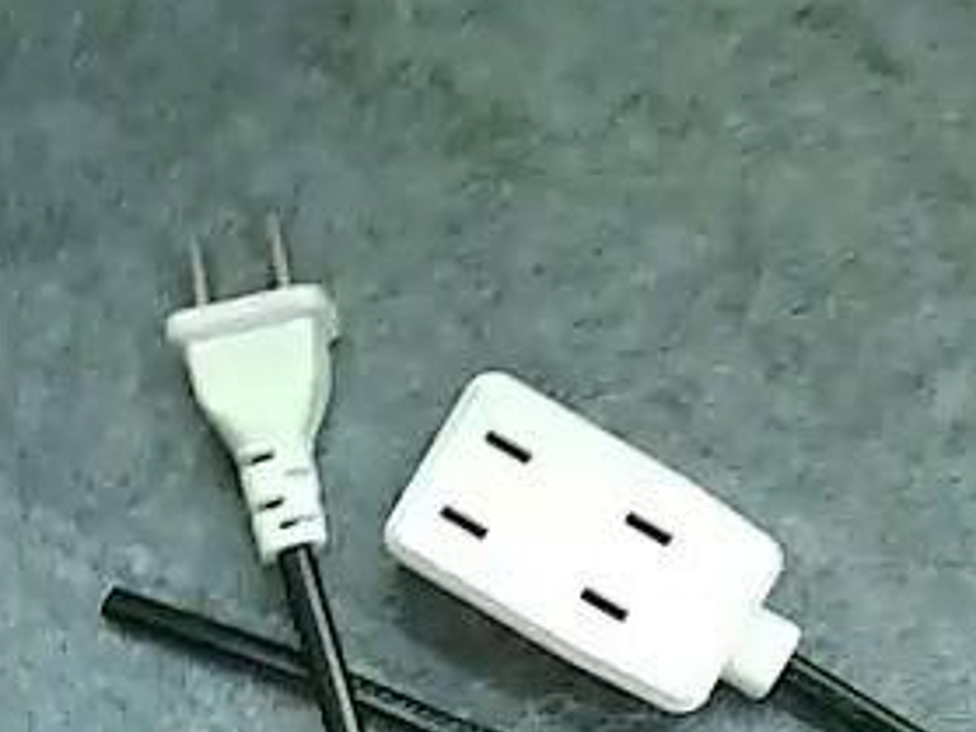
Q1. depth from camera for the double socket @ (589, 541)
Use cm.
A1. 21.1 cm.

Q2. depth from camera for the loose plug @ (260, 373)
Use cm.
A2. 23.4 cm.

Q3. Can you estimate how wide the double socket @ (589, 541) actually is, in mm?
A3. 30 mm.

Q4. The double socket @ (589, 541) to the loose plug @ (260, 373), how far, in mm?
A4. 60 mm.

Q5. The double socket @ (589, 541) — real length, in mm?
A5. 53 mm.

